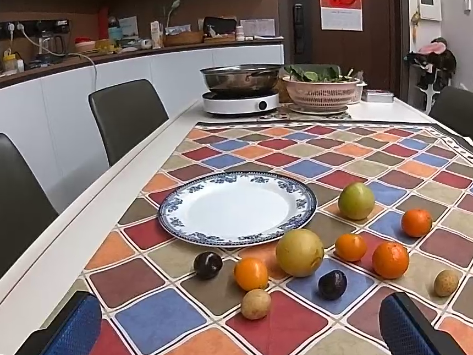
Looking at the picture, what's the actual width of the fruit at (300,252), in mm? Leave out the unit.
46

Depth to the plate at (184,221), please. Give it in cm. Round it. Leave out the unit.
44

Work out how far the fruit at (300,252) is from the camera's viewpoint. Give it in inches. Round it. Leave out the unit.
13

